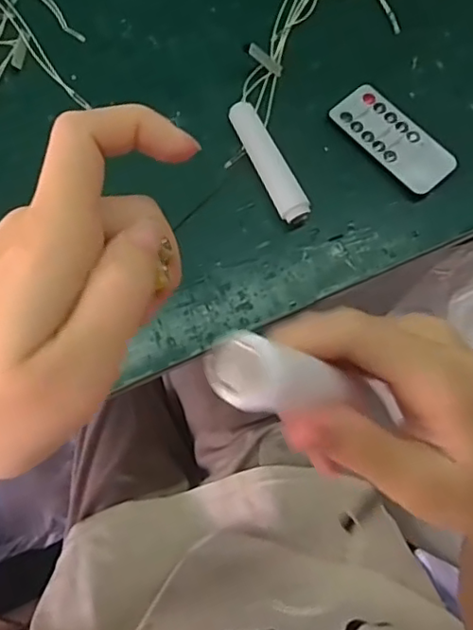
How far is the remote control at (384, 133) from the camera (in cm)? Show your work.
Opposite edges: (346, 96), (442, 182)
True size across the line of sight ≈ 8.6 cm
Size in pixels = √((442 − 346)² + (182 − 96)²) = 129 px
Focal length ≈ 600 px
Distance from the camera = focal length × true size ÷ size in pixels = 600 × 8.6 ÷ 129 = 40.0 cm
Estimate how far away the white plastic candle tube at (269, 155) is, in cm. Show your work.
Opposite edges: (234, 103), (302, 222)
True size across the line of sight ≈ 8.9 cm
Size in pixels = √((302 − 234)² + (222 − 103)²) = 137 px
Distance from the camera = focal length × true size ÷ size in pixels = 600 × 8.9 ÷ 137 = 39.0 cm
